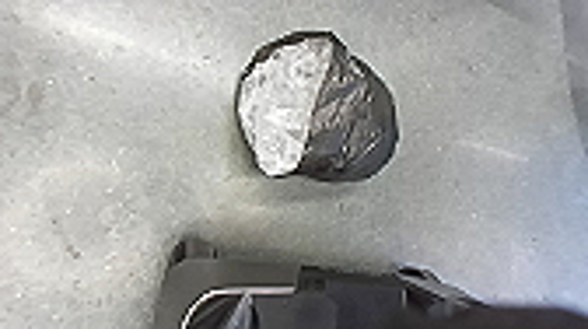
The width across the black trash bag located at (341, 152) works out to 32.6 centimeters.
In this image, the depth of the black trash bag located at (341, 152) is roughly 62.4 centimeters.
